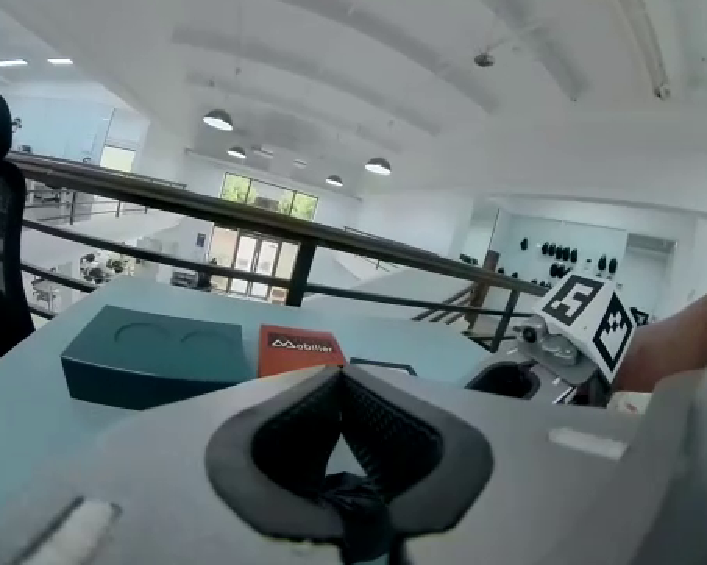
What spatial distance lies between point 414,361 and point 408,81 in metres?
4.254

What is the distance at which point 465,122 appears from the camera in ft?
11.892

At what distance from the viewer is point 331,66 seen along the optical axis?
291.3 centimetres

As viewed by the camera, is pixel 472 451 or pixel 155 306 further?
pixel 155 306

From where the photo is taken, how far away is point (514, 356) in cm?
23.3

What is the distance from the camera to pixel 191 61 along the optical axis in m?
2.658

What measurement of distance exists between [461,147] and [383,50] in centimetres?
268.6

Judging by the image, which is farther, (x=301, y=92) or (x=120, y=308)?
(x=301, y=92)

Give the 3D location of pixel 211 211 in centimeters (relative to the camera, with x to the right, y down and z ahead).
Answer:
(-45.0, -21.9, 64.6)

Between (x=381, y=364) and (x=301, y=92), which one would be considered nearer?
(x=381, y=364)

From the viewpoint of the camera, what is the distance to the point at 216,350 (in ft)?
1.018

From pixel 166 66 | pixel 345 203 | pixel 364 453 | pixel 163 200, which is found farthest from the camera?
pixel 345 203

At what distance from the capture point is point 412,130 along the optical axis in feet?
14.199

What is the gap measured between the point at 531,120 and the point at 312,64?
3.791 metres

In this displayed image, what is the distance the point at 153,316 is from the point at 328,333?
0.365 meters

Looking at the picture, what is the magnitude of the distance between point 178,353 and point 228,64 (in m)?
5.193

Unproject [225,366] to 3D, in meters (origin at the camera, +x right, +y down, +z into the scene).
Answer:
(-0.171, 0.118, 0.290)

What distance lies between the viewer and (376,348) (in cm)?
62.4

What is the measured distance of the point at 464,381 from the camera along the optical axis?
0.840 feet

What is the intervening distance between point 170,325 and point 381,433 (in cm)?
38.1

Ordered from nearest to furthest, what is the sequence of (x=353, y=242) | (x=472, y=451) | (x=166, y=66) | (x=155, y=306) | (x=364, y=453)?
1. (x=472, y=451)
2. (x=364, y=453)
3. (x=155, y=306)
4. (x=353, y=242)
5. (x=166, y=66)

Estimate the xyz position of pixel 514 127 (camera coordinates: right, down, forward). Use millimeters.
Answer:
(2871, -2595, 3175)

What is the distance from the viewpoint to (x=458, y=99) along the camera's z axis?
10.131ft
